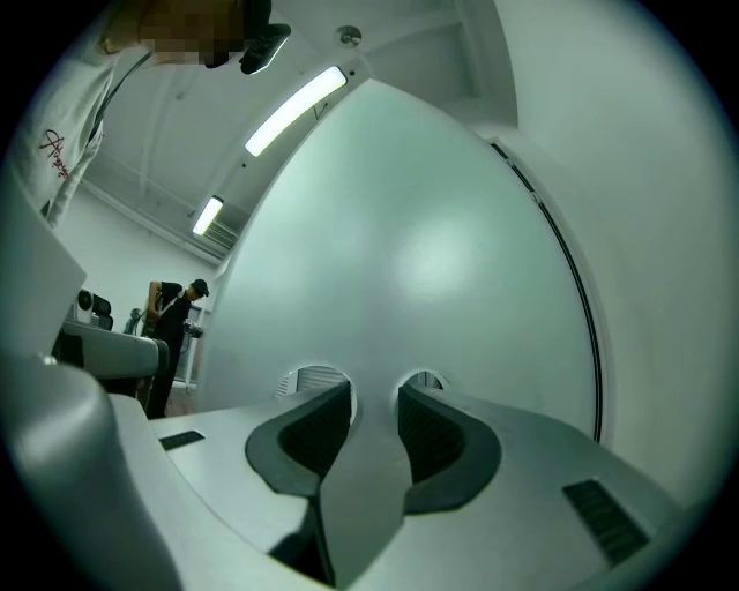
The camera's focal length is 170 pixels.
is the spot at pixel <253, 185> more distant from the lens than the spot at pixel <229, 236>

no

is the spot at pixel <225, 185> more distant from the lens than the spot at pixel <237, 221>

no

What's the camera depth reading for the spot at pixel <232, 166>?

I'd estimate 2.0 meters.

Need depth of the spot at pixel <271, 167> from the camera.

2.2 meters, roughly.

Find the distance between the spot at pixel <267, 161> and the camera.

Close to 2.1 meters.

